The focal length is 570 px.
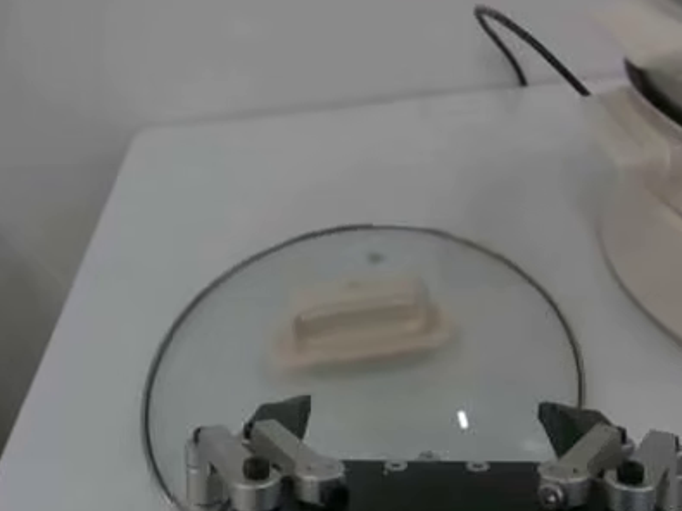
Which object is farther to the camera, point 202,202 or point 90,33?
point 90,33

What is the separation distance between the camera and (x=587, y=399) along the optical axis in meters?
0.329

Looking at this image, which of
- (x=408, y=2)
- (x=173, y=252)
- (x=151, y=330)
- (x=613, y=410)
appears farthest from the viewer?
(x=408, y=2)

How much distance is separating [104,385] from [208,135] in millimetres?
318

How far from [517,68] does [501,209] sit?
244mm

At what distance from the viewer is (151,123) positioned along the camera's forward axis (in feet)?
2.106

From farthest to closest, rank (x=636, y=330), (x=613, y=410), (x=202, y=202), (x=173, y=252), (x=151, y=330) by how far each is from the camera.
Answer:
1. (x=202, y=202)
2. (x=173, y=252)
3. (x=151, y=330)
4. (x=636, y=330)
5. (x=613, y=410)

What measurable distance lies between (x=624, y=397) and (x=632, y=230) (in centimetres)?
11.0

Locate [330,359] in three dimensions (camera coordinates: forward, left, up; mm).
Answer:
(342, 5, -63)

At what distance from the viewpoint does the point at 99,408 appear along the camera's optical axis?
1.205ft

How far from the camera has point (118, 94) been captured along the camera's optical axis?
620 mm

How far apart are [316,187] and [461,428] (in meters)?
0.273

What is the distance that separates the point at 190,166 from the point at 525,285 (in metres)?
0.345

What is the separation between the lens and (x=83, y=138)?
25.47 inches

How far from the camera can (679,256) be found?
322 millimetres

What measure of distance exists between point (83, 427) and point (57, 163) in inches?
15.65

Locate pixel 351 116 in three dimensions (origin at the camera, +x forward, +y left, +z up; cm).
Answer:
(62.0, -1.3, 14.9)

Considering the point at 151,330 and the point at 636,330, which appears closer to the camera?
the point at 636,330

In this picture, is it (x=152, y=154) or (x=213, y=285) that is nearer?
(x=213, y=285)

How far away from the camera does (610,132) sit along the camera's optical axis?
1.062ft

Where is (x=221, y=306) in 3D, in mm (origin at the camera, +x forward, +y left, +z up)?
(416, 84, -37)

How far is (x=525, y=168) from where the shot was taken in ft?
1.698

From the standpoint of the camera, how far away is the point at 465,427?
0.325 metres
